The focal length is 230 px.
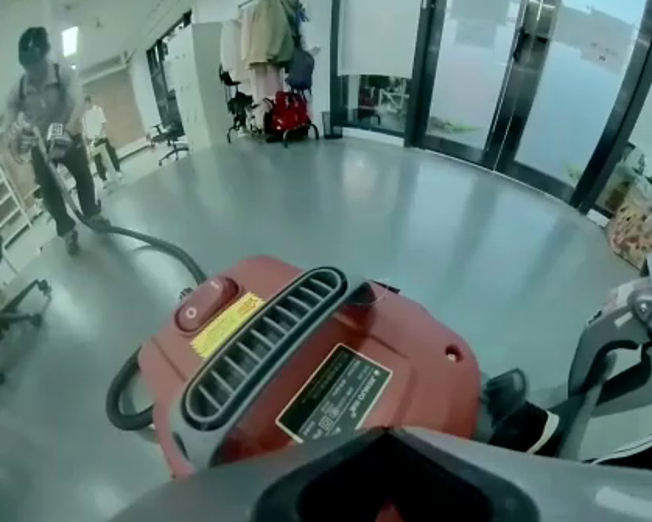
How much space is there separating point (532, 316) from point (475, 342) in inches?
10.58

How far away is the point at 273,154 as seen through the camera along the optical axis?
6.456 ft

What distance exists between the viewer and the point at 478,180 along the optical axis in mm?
1424

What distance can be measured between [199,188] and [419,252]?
1.477 m

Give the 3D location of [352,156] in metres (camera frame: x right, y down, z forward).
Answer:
(0.179, -0.817, 1.801)

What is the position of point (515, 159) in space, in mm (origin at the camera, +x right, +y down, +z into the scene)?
(1387, -875, 1422)

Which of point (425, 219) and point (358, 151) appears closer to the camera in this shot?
point (425, 219)

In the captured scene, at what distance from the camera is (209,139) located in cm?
287.7

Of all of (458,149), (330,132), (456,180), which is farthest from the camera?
(330,132)

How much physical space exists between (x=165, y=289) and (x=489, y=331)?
1119mm

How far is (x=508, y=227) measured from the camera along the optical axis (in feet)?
3.162

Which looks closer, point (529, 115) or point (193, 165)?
point (529, 115)

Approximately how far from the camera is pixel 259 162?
1.842 m

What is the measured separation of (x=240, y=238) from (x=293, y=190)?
47.0 centimetres

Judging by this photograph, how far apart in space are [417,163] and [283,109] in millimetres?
1280

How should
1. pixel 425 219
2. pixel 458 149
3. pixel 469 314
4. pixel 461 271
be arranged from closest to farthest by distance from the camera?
1. pixel 469 314
2. pixel 461 271
3. pixel 425 219
4. pixel 458 149

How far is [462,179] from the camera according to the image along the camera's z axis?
1429mm

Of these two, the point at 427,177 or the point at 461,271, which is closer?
the point at 461,271

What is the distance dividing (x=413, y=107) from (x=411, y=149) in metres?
0.356

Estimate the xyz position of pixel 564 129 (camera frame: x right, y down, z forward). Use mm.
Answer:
(1532, -1039, 1053)

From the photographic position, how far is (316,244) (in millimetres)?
932

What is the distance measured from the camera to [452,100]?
158.1 cm

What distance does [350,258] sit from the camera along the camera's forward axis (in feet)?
2.779
